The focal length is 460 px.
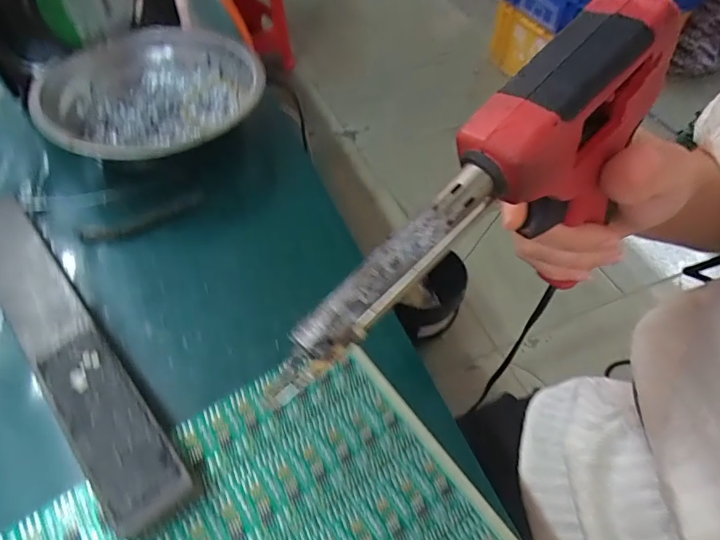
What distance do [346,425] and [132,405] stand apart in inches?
3.32

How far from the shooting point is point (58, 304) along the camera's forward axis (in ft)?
0.641

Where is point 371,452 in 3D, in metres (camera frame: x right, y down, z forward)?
(0.004, 0.074, 0.182)

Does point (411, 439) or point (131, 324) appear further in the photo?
point (131, 324)

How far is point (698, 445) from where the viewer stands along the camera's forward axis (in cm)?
23.2

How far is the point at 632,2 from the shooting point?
158mm

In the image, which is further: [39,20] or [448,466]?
[39,20]

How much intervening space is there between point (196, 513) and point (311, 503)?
4.3cm

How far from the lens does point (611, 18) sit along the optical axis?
0.514 ft

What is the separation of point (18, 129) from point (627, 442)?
0.450 m

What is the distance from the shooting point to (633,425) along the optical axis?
0.312 metres

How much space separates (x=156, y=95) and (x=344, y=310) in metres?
0.252

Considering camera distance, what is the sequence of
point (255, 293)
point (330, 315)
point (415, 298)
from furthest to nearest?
point (415, 298) → point (255, 293) → point (330, 315)

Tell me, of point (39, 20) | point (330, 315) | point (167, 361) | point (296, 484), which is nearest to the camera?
point (330, 315)

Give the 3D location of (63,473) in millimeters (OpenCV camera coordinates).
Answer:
(-114, 79, 169)

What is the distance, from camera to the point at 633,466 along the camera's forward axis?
0.968 feet

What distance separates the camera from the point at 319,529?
16.4 cm

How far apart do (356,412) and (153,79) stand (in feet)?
0.885

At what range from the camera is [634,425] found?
31.2 cm

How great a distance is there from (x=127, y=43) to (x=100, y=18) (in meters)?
0.020

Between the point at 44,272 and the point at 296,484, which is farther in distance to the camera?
the point at 44,272

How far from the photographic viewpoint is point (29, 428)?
0.181 meters

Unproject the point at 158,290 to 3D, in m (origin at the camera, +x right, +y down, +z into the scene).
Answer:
(-0.102, 0.010, 0.228)
